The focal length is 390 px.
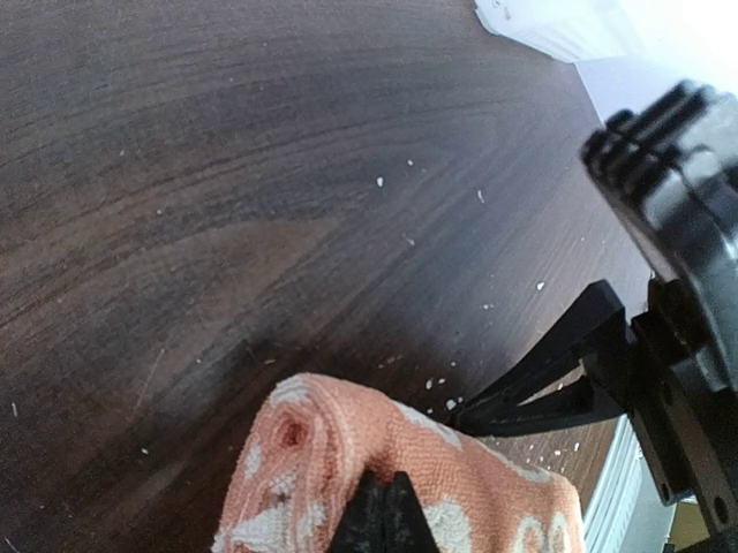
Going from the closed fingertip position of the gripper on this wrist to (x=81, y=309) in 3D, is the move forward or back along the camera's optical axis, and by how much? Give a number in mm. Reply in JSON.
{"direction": "back", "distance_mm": 20}

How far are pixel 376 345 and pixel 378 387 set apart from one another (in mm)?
14

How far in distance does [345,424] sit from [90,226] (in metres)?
0.078

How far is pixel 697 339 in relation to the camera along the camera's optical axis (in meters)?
0.090

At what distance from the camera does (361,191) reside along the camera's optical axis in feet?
0.443

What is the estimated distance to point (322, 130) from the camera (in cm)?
12.7

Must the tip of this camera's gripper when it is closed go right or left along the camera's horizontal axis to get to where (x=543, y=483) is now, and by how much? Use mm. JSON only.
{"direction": "right", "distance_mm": 59}

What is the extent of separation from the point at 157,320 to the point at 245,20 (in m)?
0.108

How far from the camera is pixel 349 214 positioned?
13.0cm

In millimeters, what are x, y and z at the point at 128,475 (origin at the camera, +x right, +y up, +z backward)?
(-60, -45, -73)

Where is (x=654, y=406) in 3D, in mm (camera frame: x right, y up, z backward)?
(106, -45, -119)

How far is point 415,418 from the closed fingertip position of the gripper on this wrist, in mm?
22

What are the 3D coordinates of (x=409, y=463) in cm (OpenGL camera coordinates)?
(0.8, -4.5, -9.3)

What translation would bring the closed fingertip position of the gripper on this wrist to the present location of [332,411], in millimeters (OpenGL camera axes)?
(-11, 25, 10)

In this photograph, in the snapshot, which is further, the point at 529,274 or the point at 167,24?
the point at 529,274

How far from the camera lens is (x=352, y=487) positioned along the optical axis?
0.253ft

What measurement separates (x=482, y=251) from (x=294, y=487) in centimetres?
13.7

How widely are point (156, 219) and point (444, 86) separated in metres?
0.159

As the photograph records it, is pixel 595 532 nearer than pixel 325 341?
No

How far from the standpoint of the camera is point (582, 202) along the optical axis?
296mm

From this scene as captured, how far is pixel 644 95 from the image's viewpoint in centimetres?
39.4

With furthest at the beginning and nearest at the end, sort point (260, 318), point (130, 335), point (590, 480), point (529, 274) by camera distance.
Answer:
point (590, 480), point (529, 274), point (260, 318), point (130, 335)

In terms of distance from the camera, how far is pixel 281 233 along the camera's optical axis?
0.368 feet

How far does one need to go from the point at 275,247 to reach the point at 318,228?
0.017 metres

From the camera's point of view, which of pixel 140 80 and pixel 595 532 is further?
pixel 595 532

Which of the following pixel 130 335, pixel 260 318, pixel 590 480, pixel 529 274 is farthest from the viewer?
pixel 590 480

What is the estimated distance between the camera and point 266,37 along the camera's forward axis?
0.117 m
